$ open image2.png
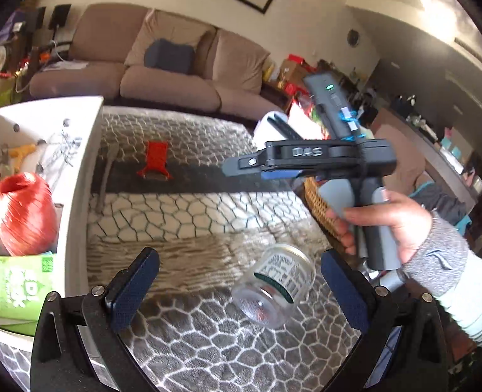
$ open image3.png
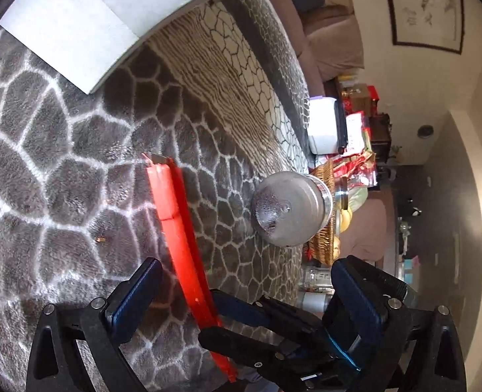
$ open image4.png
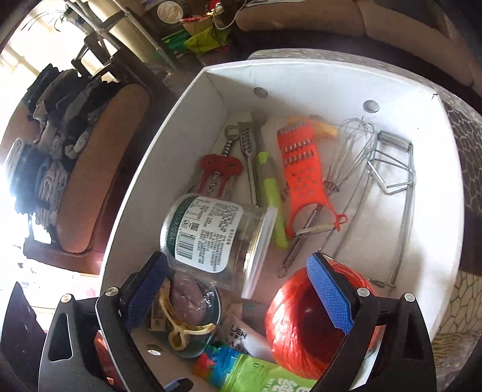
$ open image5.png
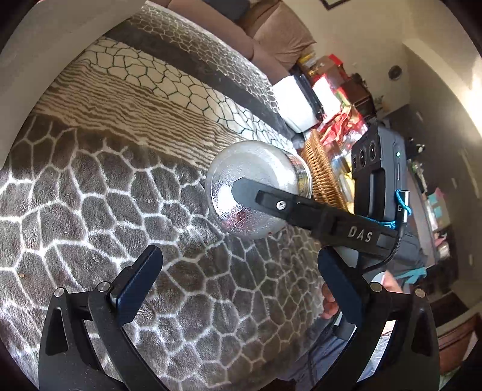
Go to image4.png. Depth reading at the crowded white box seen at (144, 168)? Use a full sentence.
The camera is separated from the crowded white box seen at (144, 168) by 192 mm.
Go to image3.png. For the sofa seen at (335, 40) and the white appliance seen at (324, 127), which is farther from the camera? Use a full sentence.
Comparing how far the sofa seen at (335, 40) and the white appliance seen at (324, 127) are from the camera, the farther is the sofa.
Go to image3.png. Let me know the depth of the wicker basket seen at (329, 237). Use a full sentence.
In camera coordinates, the wicker basket seen at (329, 237) has a depth of 469 mm.
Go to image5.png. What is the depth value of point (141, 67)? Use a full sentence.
The distance between the camera and point (141, 67) comes out to 181 mm.
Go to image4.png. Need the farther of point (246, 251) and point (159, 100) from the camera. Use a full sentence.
Measured from the camera, the farther of point (246, 251) and point (159, 100) is point (159, 100).
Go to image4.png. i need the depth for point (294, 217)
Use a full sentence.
The z-distance from the camera to point (294, 217) is 192 mm.
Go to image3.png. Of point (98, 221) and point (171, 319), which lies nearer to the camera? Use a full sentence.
Of point (171, 319) and point (98, 221), the one nearer the lens is point (98, 221).
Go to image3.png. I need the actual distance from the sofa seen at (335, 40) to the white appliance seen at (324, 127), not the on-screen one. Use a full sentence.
The real-world distance between the sofa seen at (335, 40) and the white appliance seen at (324, 127) is approximately 1295 mm.
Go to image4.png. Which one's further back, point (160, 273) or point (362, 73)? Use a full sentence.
Of the two, point (160, 273) and point (362, 73), the farther is point (362, 73).
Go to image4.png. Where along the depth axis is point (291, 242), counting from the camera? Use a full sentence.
The depth of point (291, 242) is 197 mm.
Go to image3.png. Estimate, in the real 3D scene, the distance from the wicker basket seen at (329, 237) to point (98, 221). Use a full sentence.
A straight line from the wicker basket seen at (329, 237) to point (98, 221) would be 492 mm long.
